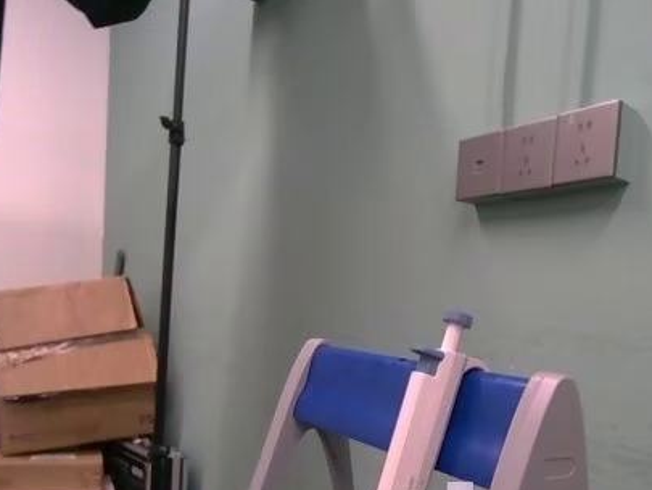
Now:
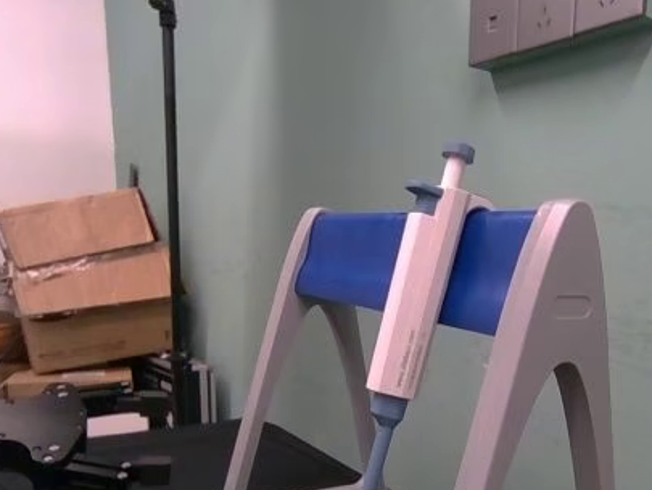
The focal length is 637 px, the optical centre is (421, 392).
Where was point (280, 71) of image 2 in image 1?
[276, 183]
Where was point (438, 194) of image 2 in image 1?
[440, 357]
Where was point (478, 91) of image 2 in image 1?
[463, 220]
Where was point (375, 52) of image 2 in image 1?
[368, 176]
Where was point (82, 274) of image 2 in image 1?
[63, 358]
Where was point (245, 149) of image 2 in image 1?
[236, 249]
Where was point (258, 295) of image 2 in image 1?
[239, 388]
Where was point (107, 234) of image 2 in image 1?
[91, 319]
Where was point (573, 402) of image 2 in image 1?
out of view
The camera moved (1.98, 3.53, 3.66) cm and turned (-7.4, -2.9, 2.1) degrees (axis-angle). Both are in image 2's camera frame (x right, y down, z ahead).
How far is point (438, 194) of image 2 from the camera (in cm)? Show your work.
Same point in image 1: (440, 357)
Lens distortion: small
Without the rotation = (440, 357) rotated by (7.4, 2.9, -2.1) degrees = (470, 272)
Shift in y = 272 - 194 = 78 px
Pixels from centre = 272 - 392 = -120 px
Depth = (focal length × move down - pixels from centre × move ahead) / shift = (637 × 3.53 - (-120) × 3.66) / 78 = (2248.61 - (-439.2)) / 78 = 2687.81 / 78 = 34.5 cm
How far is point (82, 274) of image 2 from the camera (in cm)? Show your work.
Same point in image 1: (63, 358)
Lens distortion: small
Without the rotation = (63, 358) rotated by (7.4, 2.9, -2.1) degrees = (97, 289)
Shift in x = 97 - 82 = 15 px
Pixels from centre = 97 - 421 = -324 px
Depth = (focal length × move right - pixels from centre × move ahead) / shift = (637 × 1.98 - (-324) × 3.66) / 15 = (1261.26 - (-1185.84)) / 15 = 2447.1 / 15 = 163.1 cm
